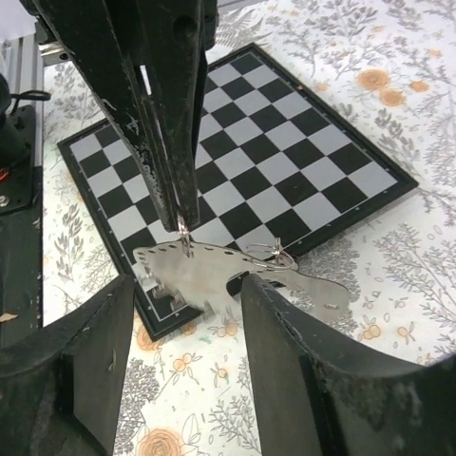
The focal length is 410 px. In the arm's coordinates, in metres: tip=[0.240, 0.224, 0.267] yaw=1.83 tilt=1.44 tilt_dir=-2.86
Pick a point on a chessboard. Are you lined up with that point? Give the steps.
Chessboard: at (295, 176)
Where the gripper would land if lowered vertically: (243, 407)
Offset right in the picture ≈ 0.076 m
Offset up in the picture ≈ 0.233 m
Picture right, in the arm's axes = (cos(yaw), sin(yaw)) = (cos(1.83), sin(1.83)) = (-0.256, 0.967)
Picture up, in the arm's axes = (-sin(yaw), cos(yaw)) = (-0.967, -0.256)
Move = offset right × picture right + offset up × picture up = 0.076 × (-0.256, 0.967) + 0.233 × (-0.967, -0.256) = (-0.245, 0.014) m
Target = tip + move = (0.240, 0.224) + (-0.245, 0.014) = (-0.005, 0.238) m
Length of the move = √((-0.245)² + 0.014²) = 0.245 m
Lined up (within 0.02 m)? 0.245 ≥ 0.02, so no
